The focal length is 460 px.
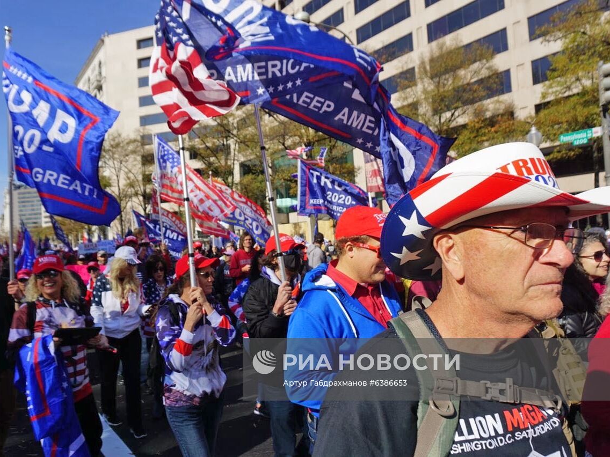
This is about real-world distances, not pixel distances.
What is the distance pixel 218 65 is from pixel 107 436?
420cm

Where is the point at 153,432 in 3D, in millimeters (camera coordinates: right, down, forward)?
(-1726, 2327, 5300)

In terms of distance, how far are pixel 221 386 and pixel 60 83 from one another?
12.7 ft

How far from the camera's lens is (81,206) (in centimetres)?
490

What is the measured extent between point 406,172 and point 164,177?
8.24m

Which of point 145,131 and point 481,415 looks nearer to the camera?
point 481,415

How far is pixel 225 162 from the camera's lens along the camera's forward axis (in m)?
33.9

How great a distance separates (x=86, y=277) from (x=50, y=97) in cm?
618

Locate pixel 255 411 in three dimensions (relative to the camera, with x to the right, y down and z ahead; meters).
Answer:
(-0.62, 2.27, 5.76)

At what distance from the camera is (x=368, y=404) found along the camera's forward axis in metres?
1.25

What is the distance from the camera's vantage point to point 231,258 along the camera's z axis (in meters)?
9.83

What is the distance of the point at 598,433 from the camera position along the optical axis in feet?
7.28

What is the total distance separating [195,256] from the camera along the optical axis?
422cm

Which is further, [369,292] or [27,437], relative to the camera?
[27,437]

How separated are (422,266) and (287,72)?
105 inches

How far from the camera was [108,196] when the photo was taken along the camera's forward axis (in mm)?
5152

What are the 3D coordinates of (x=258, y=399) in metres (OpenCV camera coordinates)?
(-0.57, 2.08, 5.64)

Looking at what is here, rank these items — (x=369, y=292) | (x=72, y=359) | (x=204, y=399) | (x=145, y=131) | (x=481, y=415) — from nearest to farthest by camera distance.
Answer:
(x=481, y=415) < (x=369, y=292) < (x=204, y=399) < (x=72, y=359) < (x=145, y=131)

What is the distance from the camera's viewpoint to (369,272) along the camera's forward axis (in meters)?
2.82

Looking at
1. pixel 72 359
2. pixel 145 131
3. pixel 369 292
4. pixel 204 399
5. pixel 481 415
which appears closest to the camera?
pixel 481 415

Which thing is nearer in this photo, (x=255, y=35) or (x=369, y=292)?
(x=369, y=292)

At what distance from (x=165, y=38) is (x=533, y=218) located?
12.8 feet

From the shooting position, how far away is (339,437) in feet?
4.06
